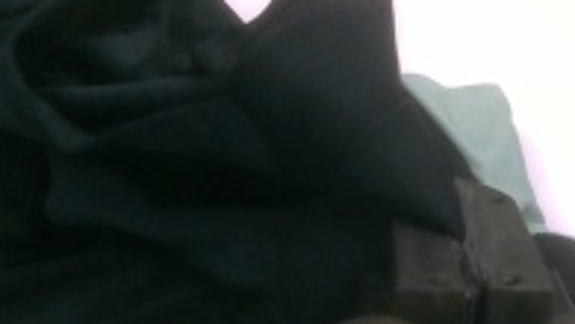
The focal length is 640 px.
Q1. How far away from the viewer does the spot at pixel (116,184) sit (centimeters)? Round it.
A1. That's 18 centimeters.

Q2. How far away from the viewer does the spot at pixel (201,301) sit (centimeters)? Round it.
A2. That's 21 centimeters.

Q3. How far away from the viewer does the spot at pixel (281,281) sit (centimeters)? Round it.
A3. That's 16 centimeters.

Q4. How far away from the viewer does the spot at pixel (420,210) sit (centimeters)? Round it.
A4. That's 10 centimeters.

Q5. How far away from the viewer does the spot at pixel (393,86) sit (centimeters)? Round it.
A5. That's 12 centimeters.

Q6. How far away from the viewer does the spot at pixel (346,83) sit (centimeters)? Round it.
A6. That's 12 centimeters.

